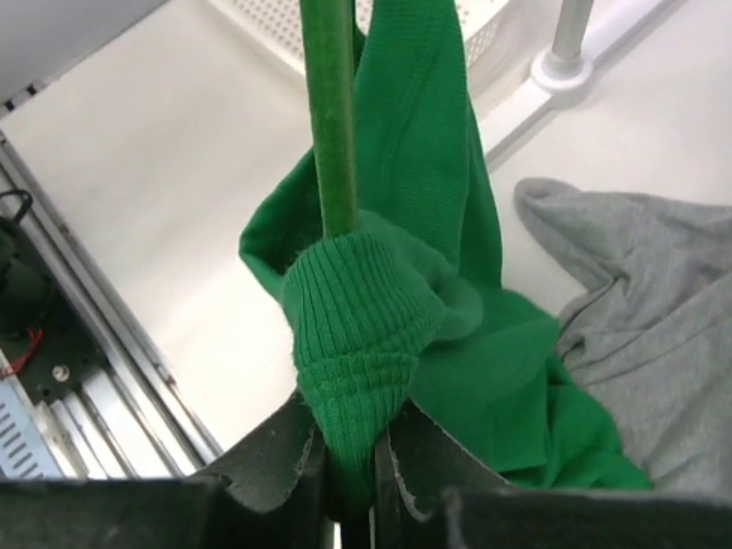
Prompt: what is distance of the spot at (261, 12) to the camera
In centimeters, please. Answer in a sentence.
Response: Along the camera's viewing axis, the spot at (261, 12) is 64.3 centimeters out.

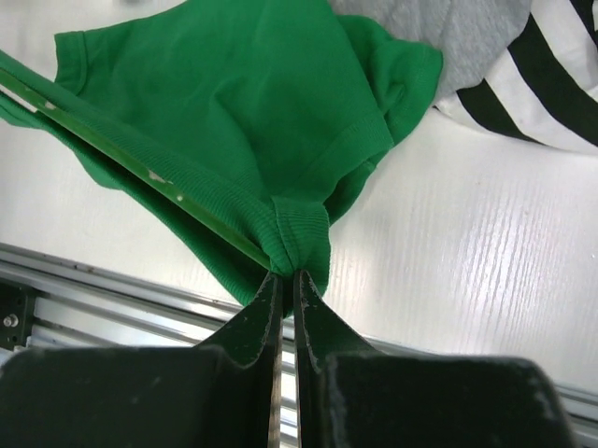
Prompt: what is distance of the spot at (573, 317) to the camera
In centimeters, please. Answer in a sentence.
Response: Along the camera's viewing axis, the spot at (573, 317) is 25.0 centimeters out.

